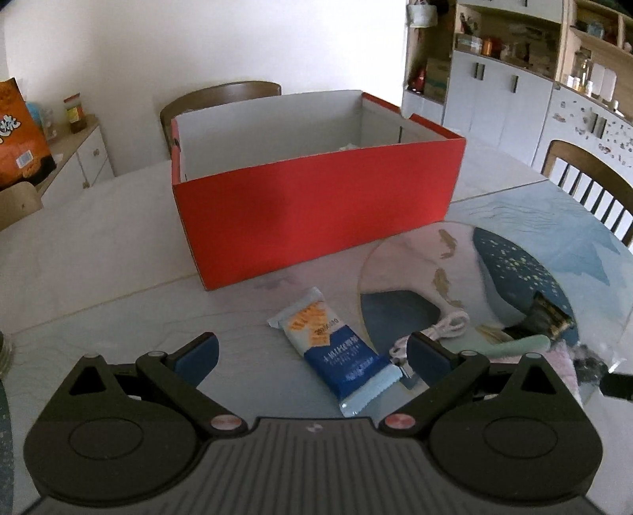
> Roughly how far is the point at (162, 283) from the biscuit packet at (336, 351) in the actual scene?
The distance is about 0.179 m.
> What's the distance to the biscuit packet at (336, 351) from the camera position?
Around 0.198 m.
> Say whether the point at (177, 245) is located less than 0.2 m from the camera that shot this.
No
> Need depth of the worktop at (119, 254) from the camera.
Maybe 0.289 m.
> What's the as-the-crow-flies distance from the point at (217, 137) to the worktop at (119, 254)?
Roughly 0.194 m.
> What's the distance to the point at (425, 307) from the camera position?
Estimated at 0.243 m.
